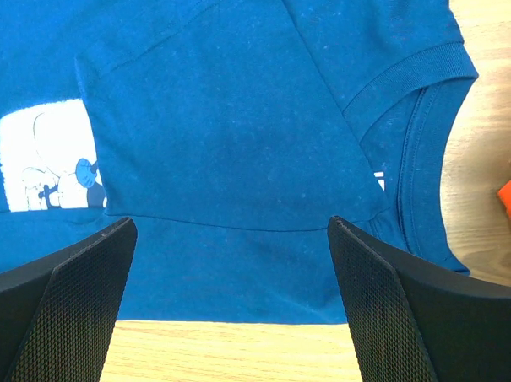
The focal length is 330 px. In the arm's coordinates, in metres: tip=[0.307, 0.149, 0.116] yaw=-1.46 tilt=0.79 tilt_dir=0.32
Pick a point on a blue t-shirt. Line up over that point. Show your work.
Blue t-shirt: pixel (228, 112)
Spot straight below the gripper: (263, 193)
Gap right in the image ≈ -0.025 m
Gap up in the image ≈ 0.060 m
Image right, in the arm's axes = (cos(yaw), sin(yaw)) = (cos(-1.46), sin(-1.46)) = (0.111, -0.994)
Image up, in the arm's axes = (-sin(yaw), cos(yaw)) = (0.994, 0.111)
Move = gap right × image right + gap up × image up = -0.025 × (0.111, -0.994) + 0.060 × (0.994, 0.111) = (0.057, 0.032) m
New position = tip + move = (0.307, 0.149) + (0.057, 0.032) = (0.364, 0.181) m
Length of the move = √(0.057² + 0.032²) = 0.065 m
Lined up already (within 0.02 m)? 0.065 ≥ 0.02, so no
